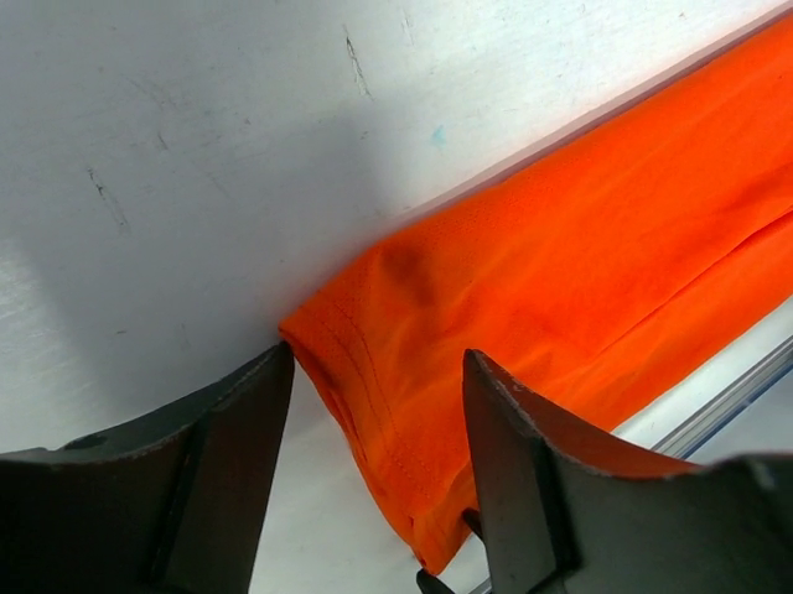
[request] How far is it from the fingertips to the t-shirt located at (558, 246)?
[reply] 88 millimeters
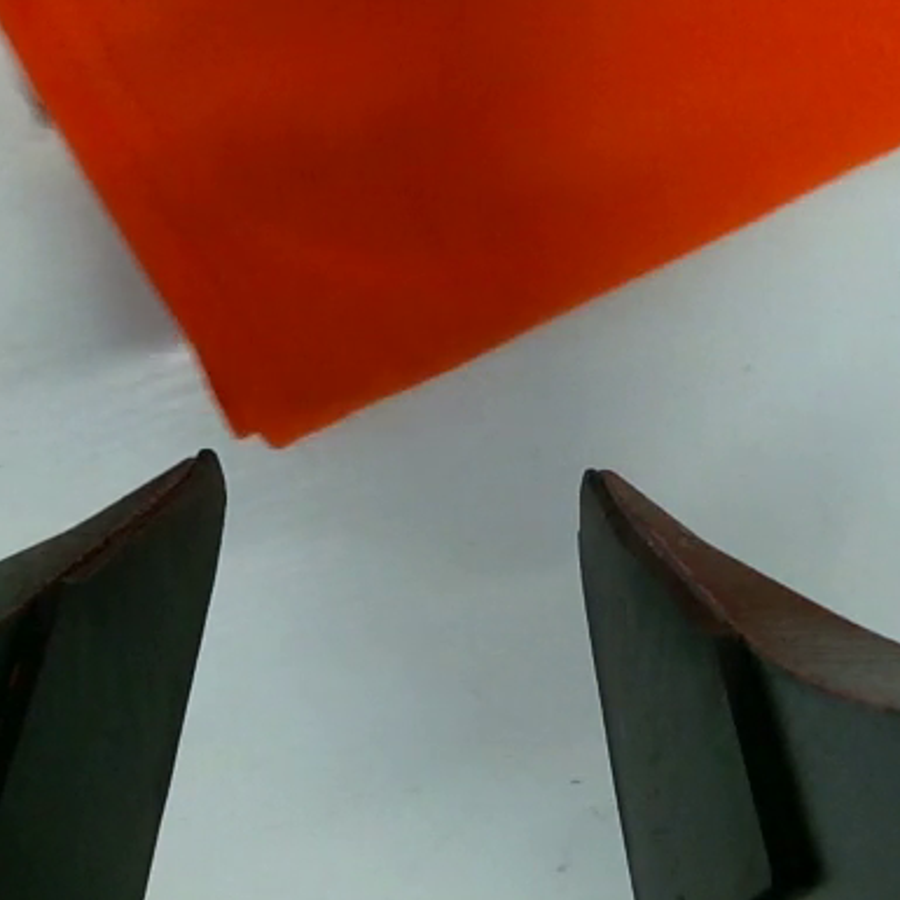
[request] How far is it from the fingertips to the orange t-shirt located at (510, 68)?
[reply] 83 millimeters
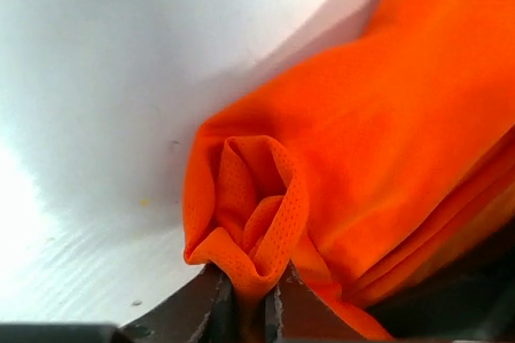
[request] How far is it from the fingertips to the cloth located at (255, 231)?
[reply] 22 millimeters
